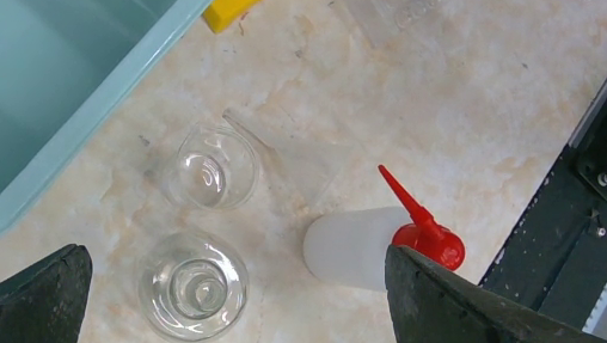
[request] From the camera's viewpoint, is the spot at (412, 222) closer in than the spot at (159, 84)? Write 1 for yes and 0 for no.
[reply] 1
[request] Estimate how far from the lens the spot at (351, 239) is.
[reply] 36.7 cm
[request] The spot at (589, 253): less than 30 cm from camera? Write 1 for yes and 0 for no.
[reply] 0
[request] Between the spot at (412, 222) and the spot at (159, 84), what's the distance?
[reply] 21.8 cm
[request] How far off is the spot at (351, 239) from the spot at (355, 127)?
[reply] 13.2 cm
